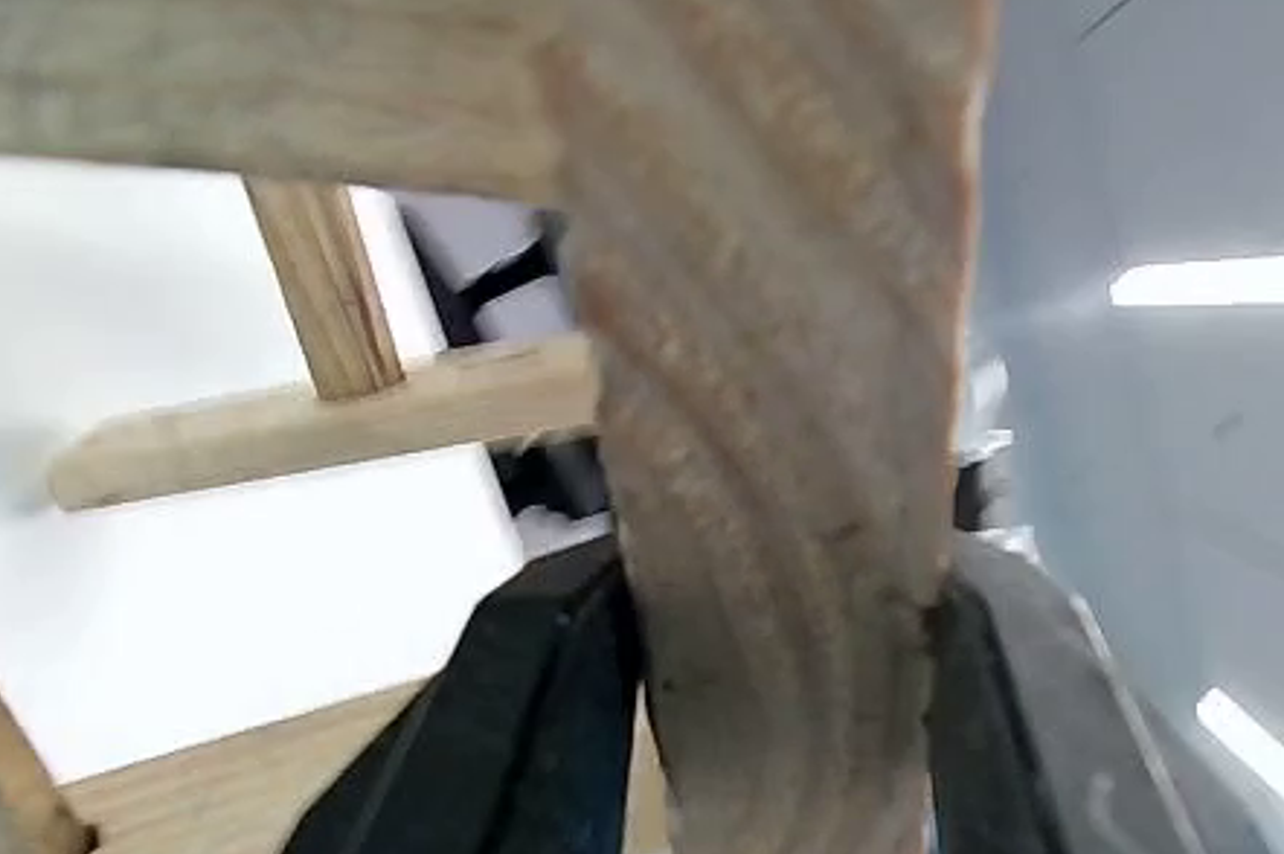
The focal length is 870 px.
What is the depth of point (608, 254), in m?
0.07
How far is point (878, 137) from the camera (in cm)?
6.6
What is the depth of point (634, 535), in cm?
7.8
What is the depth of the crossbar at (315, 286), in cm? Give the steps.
Real span ≈ 2.2 cm
Opposite edges: (286, 296), (369, 268)
Span in pixels = √((369 − 286)² + (296 − 268)²) = 88 px
Depth = focal length × real span / span in pixels = 870 × 2.2 / 88 = 21.8 cm
